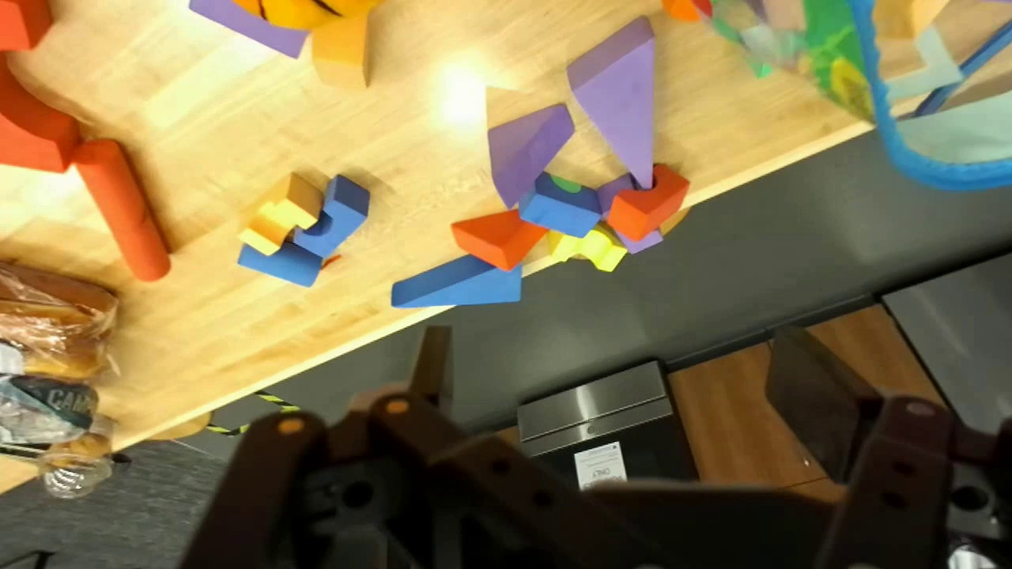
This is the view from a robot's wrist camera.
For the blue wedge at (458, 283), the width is 51 mm.
